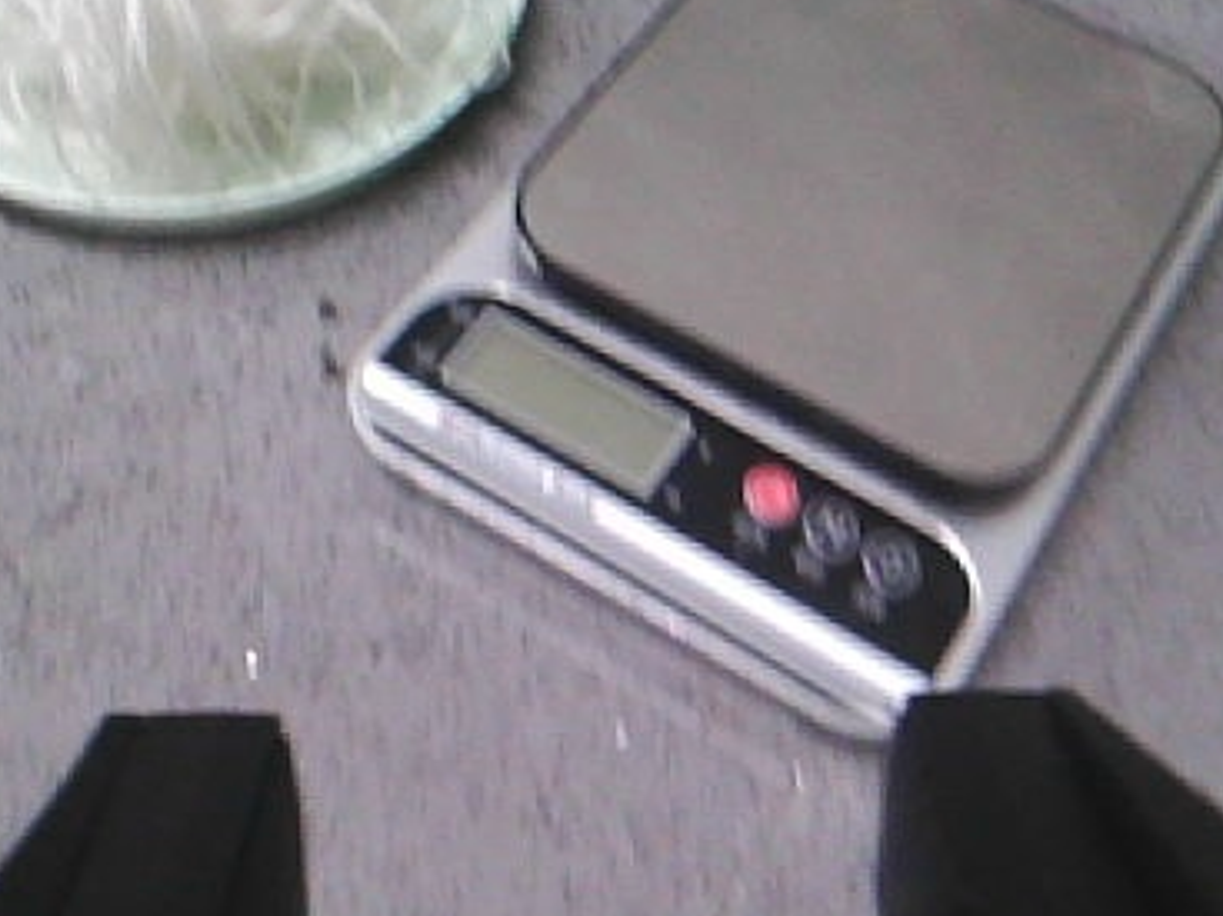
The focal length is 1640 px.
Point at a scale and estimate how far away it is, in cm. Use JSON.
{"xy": [781, 354], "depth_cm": 36.0}
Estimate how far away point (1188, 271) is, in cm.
42.7
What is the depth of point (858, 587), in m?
0.346
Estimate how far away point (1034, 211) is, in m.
0.387
